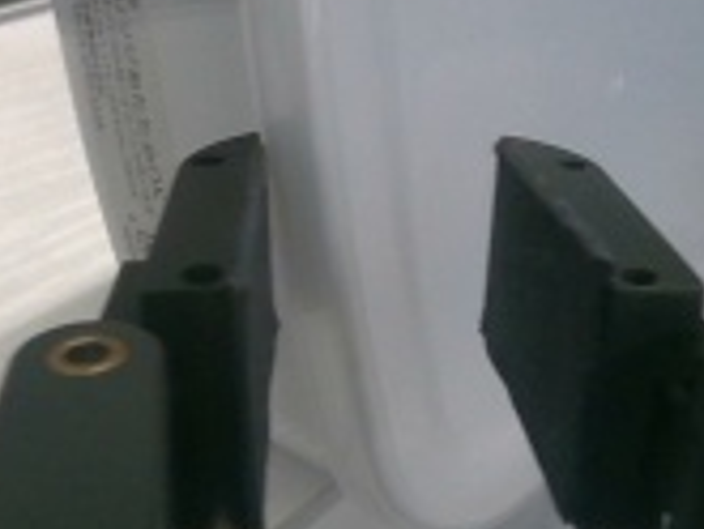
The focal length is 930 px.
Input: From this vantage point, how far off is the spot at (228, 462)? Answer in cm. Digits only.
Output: 8.4
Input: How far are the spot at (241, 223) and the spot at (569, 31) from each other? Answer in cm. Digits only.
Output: 8.8
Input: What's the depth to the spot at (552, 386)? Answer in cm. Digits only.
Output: 8.9
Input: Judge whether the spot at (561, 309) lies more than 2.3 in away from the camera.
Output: Yes.
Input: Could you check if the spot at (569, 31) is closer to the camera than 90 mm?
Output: No.
